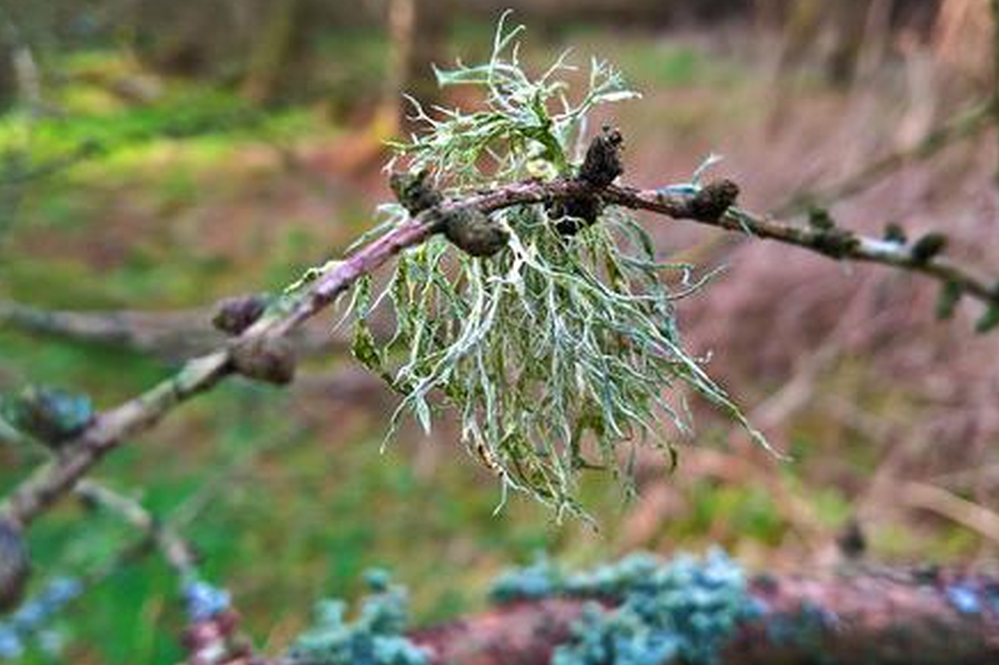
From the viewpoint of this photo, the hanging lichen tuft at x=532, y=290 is 0.28 m away.
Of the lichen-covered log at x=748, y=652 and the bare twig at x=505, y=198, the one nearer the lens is the bare twig.
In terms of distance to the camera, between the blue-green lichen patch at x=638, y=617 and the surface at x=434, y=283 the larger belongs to the blue-green lichen patch at x=638, y=617.
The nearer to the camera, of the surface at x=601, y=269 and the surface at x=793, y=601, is the surface at x=601, y=269.
